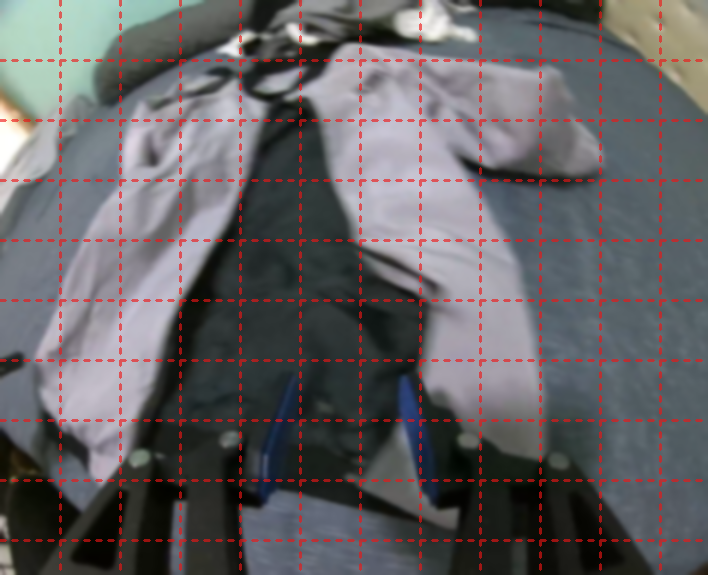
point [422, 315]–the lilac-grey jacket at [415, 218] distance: 66mm
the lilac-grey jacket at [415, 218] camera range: 206mm
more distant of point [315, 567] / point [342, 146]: Point [342, 146]
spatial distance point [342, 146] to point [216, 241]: 149mm
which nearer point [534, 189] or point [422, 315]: Point [422, 315]
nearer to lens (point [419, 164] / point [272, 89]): Point [419, 164]
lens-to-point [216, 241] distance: 279mm
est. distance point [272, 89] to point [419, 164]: 331mm
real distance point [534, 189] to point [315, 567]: 348mm
